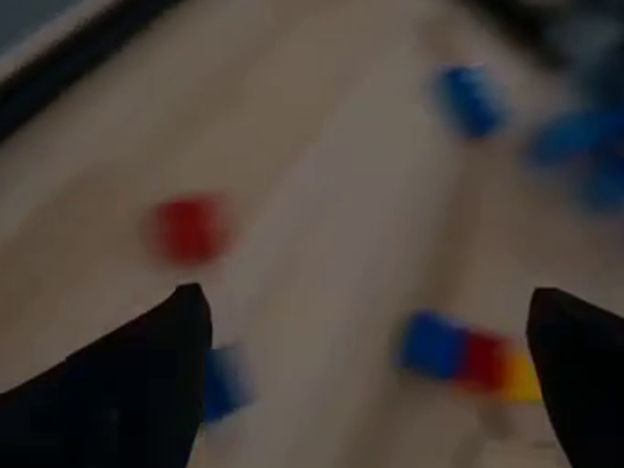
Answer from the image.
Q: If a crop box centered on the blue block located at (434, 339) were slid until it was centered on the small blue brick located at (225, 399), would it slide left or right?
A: Left.
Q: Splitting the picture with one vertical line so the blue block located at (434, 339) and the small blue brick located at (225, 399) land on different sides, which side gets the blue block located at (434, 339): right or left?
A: Right.
